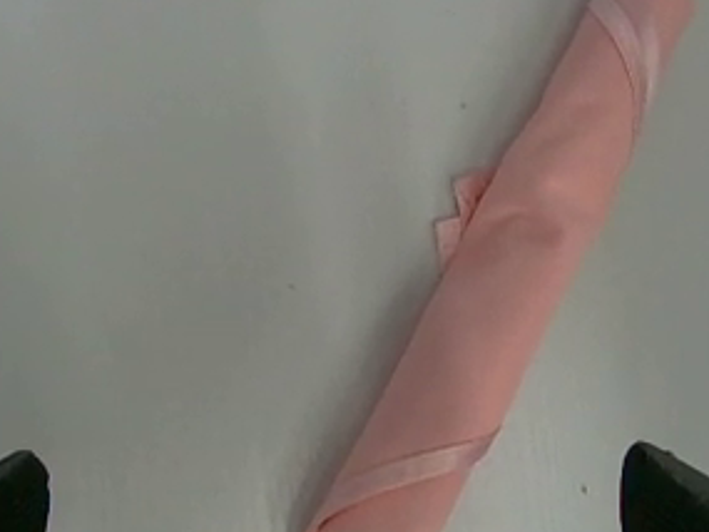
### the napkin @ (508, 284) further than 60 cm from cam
No.

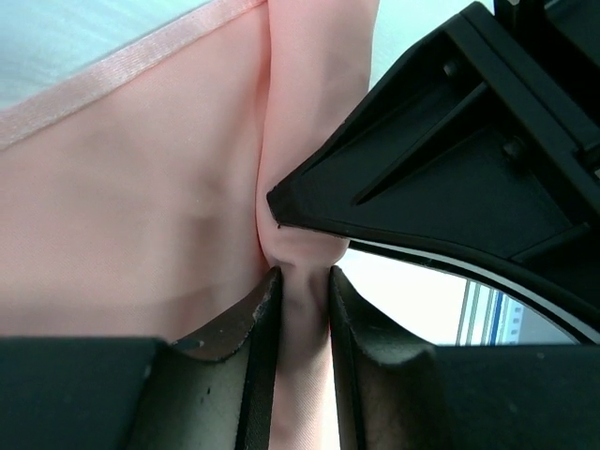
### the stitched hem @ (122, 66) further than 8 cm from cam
Yes.

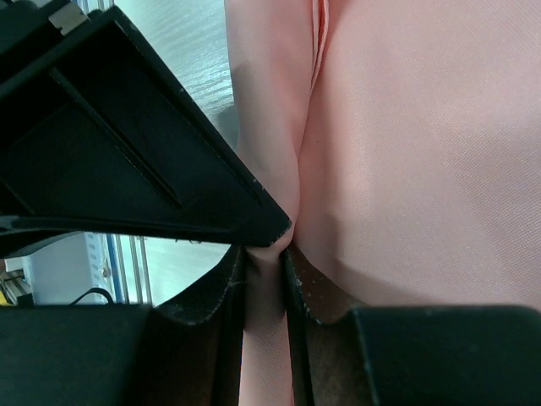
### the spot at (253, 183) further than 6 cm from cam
Yes.

